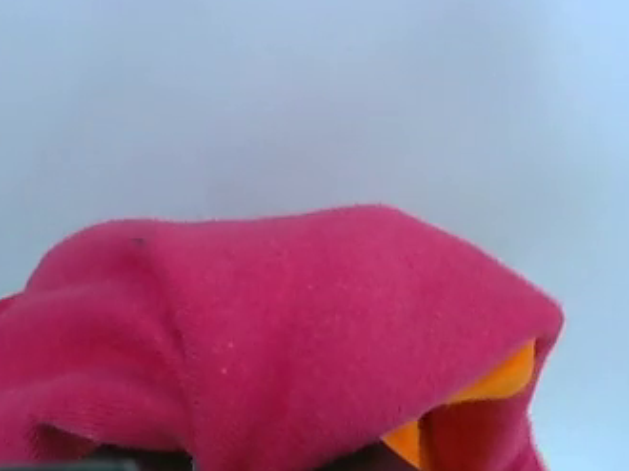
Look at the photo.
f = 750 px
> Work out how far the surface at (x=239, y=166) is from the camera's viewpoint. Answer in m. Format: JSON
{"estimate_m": 0.454}
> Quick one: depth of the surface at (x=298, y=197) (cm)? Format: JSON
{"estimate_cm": 46.4}
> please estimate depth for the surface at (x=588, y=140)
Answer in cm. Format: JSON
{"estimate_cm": 39.2}
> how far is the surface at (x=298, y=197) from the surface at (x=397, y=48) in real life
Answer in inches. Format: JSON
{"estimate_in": 4.9}
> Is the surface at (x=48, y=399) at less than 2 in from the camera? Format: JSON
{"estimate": false}
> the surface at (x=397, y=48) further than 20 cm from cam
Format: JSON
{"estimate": true}
